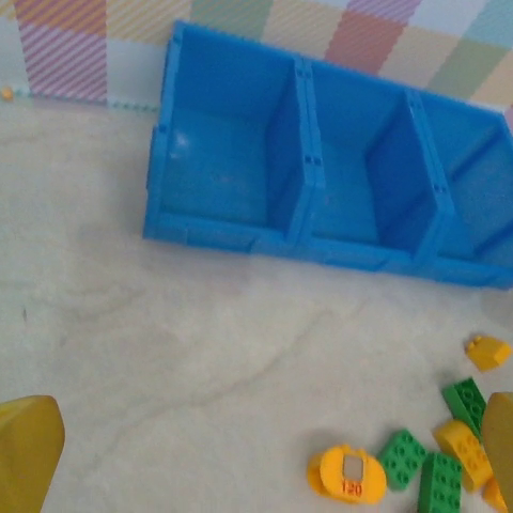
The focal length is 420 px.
Relative to my gripper, is the green square studded brick at pixel (462, 395) on the left or the right?
[A] right
[B] left
[A] right
Relative to my gripper, is the green lego at pixel (403, 454) on the left or the right?
[A] right
[B] left
[A] right
by how far is the green lego at pixel (403, 454) above or below the gripper axis in the wrist cam image
[A] down 27 centimetres
[B] up 27 centimetres
[A] down 27 centimetres
If we only count the gripper's forward direction, how far is the green square studded brick at pixel (462, 395) from the fingertips?
[A] 14 centimetres
[B] 27 centimetres
[B] 27 centimetres
Report the distance the green lego at pixel (403, 454) lies ahead of the fingertips along the gripper's heading.
[A] 20 centimetres
[B] 13 centimetres
[C] 32 centimetres
[D] 8 centimetres
[A] 20 centimetres
